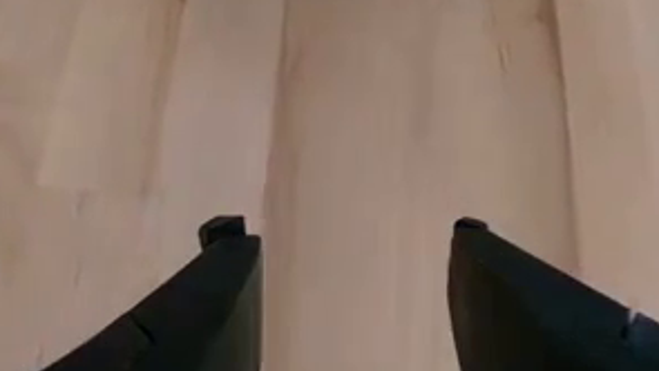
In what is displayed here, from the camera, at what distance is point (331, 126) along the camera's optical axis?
0.322 meters

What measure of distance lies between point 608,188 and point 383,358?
0.133 meters

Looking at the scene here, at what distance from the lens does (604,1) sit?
377 mm

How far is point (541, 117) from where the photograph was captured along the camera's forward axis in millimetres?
344

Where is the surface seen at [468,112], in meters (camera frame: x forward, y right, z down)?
(0.337, 0.064, -0.034)

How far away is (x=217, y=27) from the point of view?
0.330 m

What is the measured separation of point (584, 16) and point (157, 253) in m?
0.243

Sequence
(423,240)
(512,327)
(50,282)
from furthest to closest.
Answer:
(423,240) → (50,282) → (512,327)

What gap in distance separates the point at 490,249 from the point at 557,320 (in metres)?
0.021

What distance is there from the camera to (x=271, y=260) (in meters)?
0.296

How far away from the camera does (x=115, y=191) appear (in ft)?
0.966

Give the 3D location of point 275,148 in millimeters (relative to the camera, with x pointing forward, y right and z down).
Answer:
(314, -23, -16)

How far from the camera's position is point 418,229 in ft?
1.025

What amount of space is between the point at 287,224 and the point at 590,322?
231mm

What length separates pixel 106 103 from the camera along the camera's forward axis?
0.307 metres

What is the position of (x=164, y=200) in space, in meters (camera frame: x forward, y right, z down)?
(0.296, -0.068, 0.006)

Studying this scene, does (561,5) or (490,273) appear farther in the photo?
(561,5)

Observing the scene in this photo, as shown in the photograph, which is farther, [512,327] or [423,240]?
[423,240]

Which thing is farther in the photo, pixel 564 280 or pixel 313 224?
pixel 313 224

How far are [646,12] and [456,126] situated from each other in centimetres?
13.3

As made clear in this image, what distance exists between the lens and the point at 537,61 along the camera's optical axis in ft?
1.164

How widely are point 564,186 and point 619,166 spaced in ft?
0.103

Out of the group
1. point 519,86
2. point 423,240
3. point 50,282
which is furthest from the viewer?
point 519,86
